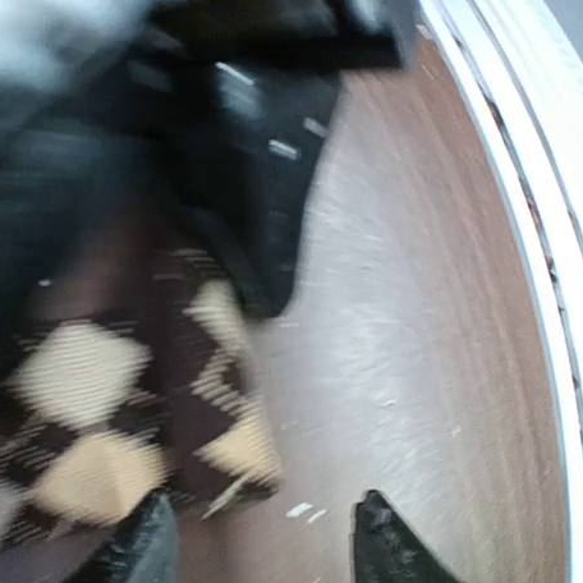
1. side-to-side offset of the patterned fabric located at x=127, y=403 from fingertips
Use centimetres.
4.8 cm to the left, roughly.
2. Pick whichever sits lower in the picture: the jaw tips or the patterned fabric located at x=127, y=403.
In the picture, the jaw tips appear lower than the patterned fabric located at x=127, y=403.
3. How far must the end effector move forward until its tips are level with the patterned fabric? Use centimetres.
Roughly 5.1 cm ahead of the tips.
